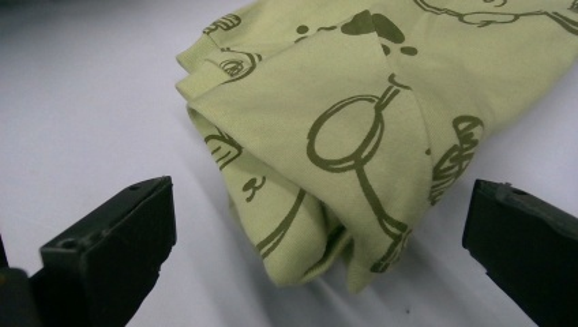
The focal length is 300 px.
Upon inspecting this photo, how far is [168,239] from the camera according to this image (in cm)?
8.2

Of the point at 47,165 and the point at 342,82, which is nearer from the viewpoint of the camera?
the point at 342,82

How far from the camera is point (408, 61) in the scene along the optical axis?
0.386 ft

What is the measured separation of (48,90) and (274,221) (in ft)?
0.643

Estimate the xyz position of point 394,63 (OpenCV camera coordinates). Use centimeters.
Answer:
(4.2, -3.9, 11.6)

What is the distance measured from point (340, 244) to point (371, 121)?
0.037 m

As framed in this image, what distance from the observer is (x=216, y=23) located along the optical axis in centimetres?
16.5

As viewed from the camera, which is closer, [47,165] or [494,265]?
[494,265]

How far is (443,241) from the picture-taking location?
116 mm

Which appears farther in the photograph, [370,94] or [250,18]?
[250,18]

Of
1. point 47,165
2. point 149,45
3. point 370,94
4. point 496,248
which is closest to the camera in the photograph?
point 496,248

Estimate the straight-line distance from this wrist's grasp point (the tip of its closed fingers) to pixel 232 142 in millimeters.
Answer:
34

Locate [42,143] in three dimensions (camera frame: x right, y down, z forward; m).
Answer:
(-0.142, -0.011, 0.170)

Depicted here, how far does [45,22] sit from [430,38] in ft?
0.898

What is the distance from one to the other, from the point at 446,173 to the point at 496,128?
0.104 feet

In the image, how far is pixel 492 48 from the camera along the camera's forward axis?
0.121 metres

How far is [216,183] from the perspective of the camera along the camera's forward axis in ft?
0.463

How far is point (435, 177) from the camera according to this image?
0.280 feet

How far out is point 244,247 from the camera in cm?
12.6

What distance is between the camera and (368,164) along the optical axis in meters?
0.079

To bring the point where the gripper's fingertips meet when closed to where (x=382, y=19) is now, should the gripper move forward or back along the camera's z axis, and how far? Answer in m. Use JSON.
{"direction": "forward", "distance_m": 0.021}

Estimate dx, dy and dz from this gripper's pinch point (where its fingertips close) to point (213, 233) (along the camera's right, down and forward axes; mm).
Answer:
(-42, 24, 18)

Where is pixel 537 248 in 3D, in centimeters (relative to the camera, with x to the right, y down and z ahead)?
(5.4, 1.8, 6.3)

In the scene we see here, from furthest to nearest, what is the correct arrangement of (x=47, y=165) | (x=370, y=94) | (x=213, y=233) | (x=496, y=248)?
1. (x=47, y=165)
2. (x=213, y=233)
3. (x=370, y=94)
4. (x=496, y=248)

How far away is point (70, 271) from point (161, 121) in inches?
4.83

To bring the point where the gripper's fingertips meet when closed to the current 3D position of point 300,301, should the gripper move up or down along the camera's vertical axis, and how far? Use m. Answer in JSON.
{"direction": "down", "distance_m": 0.047}

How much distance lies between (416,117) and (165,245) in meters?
0.080
